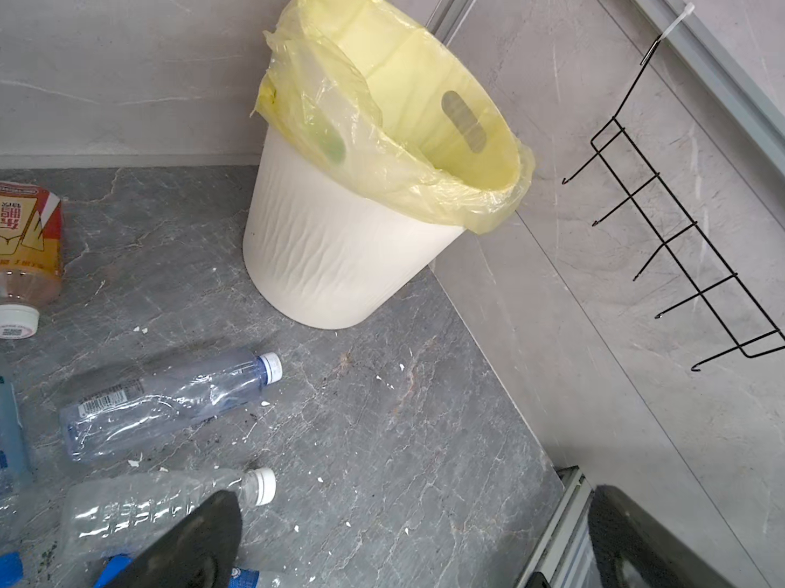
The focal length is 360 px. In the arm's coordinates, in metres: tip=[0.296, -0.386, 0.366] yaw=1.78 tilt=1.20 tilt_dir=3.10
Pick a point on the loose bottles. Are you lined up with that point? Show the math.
Loose bottles: pixel (163, 403)
Where the gripper would land, going straight down: (207, 584)
Error right in the image ≈ -0.084 m
Error up in the image ≈ 0.121 m
Image right, in the arm's axes = (cos(yaw), sin(yaw)) = (cos(1.78), sin(1.78)) = (-0.208, 0.978)
Image up, in the arm's axes = (-sin(yaw), cos(yaw)) = (-0.978, -0.208)
Move = error right × image right + error up × image up = -0.084 × (-0.208, 0.978) + 0.121 × (-0.978, -0.208) = (-0.101, -0.107) m
Goal = tip + move = (0.296, -0.386) + (-0.101, -0.107) = (0.195, -0.493) m
Distance to move = √((-0.101)² + (-0.107)²) = 0.147 m
Lined up (within 0.02 m)? 0.147 ≥ 0.02, so no
